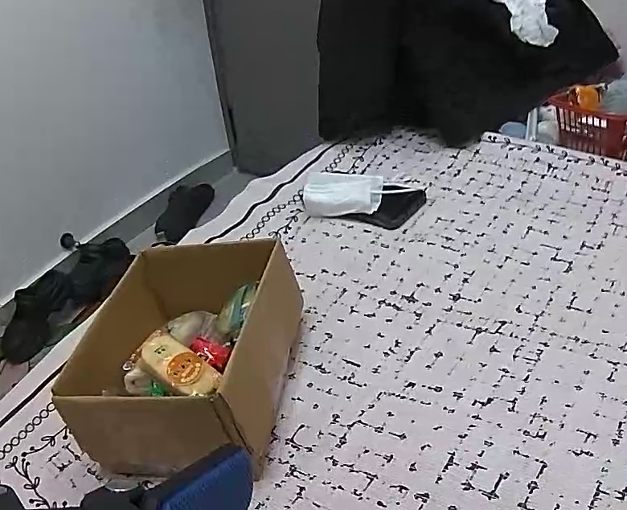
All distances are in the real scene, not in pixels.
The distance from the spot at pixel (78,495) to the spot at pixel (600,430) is 42.7 centimetres.
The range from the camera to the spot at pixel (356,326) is 55.7 centimetres.
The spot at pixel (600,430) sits 38.9 centimetres from the camera.
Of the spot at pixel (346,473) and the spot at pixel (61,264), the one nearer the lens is the spot at pixel (346,473).
